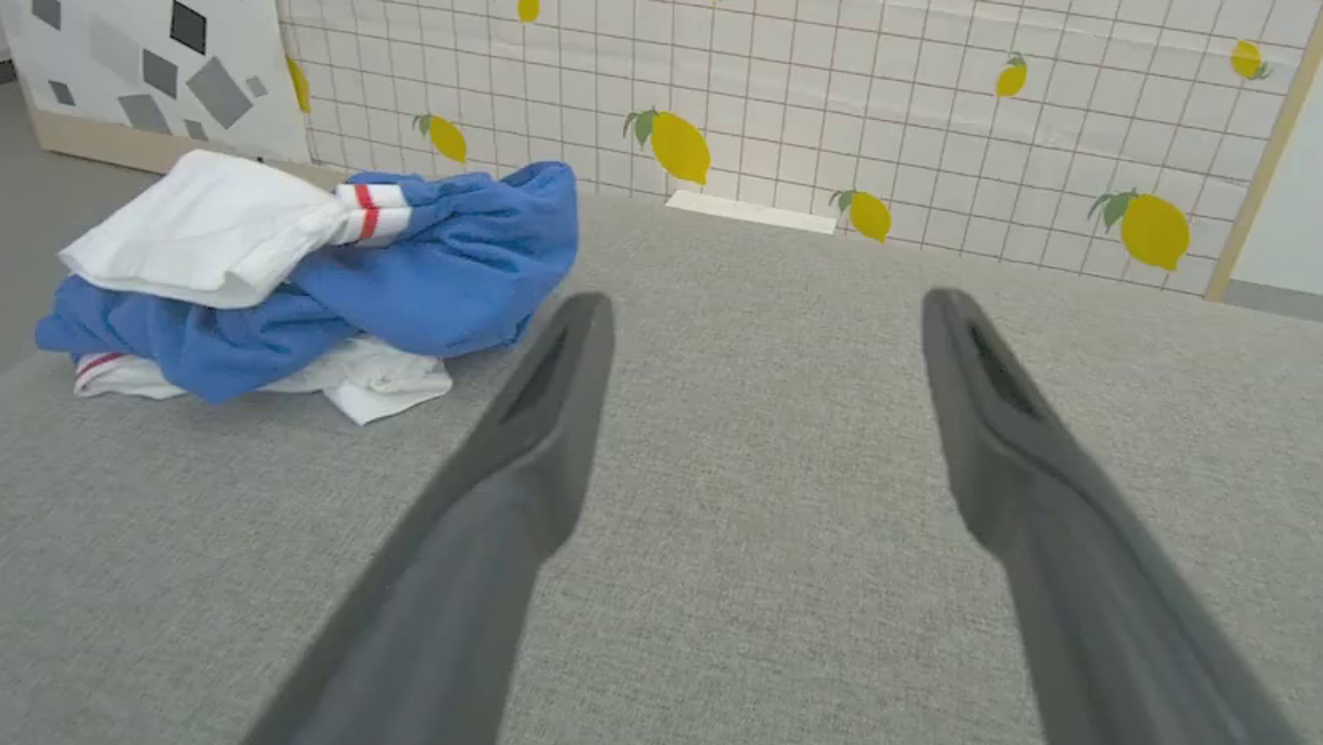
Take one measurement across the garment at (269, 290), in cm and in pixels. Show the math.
True span: about 22.4 cm
Endpoints: (35, 335), (577, 233)
Span in the image = sqrt((577 - 35)^2 + (335 - 233)^2) = 552 px
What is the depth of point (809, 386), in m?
0.332
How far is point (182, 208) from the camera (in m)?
0.327
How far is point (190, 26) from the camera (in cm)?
109.5
